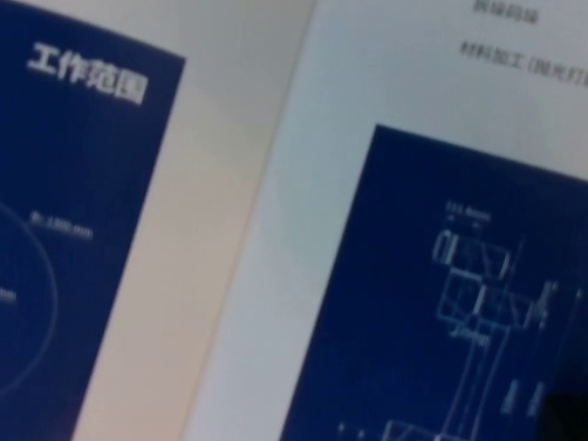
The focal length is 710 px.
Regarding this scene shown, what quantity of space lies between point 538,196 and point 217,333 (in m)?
0.057

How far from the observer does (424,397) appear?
4.54 inches

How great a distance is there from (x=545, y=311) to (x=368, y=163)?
0.037 m

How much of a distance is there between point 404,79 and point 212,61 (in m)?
0.031

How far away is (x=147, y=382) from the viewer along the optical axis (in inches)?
4.67

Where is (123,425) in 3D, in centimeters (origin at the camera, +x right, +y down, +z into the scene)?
(-2.9, 3.4, 11.9)

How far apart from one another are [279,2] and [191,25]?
0.015 meters

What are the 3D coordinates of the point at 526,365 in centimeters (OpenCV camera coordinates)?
(3.8, 2.4, 11.4)

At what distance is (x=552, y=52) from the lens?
0.116 meters

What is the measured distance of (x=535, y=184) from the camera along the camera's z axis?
0.115 meters

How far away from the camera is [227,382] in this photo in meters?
0.118

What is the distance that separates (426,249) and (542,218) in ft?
0.063

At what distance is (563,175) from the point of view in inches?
4.52

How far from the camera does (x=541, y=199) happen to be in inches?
4.53

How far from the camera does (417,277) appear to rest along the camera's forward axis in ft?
0.380

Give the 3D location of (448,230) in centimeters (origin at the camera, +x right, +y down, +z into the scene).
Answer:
(2.5, 0.2, 11.6)

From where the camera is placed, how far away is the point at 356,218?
11.7 centimetres

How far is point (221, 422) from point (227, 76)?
2.25 inches
